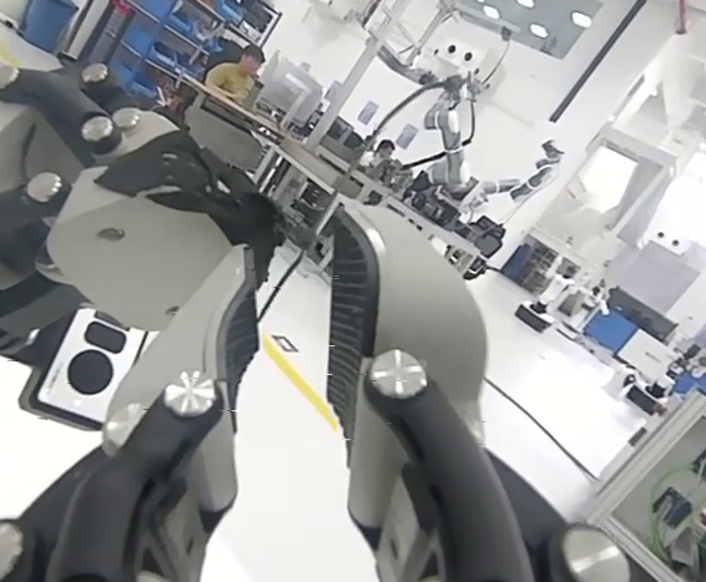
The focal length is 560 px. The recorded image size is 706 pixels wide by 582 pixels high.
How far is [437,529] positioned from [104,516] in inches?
1.59

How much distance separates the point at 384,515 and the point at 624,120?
7.659 metres

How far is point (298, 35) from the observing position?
5757 mm

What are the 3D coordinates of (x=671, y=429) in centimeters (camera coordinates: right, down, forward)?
(149.6, 64.1, 290.2)

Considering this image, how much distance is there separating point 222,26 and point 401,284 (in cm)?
543.6

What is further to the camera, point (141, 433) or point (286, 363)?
point (286, 363)

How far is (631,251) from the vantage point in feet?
22.197

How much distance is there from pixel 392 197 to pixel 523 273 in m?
3.445

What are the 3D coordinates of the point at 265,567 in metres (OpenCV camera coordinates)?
(-0.243, 0.720, 1.502)

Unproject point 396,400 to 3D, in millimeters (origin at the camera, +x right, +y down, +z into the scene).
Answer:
(6, 15, 84)

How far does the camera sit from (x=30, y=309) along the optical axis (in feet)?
0.436

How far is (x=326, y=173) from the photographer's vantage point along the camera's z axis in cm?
409.2

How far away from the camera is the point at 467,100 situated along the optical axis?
4231 millimetres

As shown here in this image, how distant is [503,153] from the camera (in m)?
6.333

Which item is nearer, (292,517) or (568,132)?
(292,517)

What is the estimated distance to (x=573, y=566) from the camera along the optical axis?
0.069 m

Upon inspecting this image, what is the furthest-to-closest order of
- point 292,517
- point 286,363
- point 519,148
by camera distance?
point 519,148
point 286,363
point 292,517

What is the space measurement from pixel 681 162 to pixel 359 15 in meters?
4.585

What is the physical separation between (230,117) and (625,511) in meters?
3.487

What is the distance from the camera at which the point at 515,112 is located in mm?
6550

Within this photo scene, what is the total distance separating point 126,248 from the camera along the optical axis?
12.2cm

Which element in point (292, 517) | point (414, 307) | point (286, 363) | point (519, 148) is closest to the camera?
point (414, 307)

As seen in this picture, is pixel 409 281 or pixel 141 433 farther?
pixel 409 281
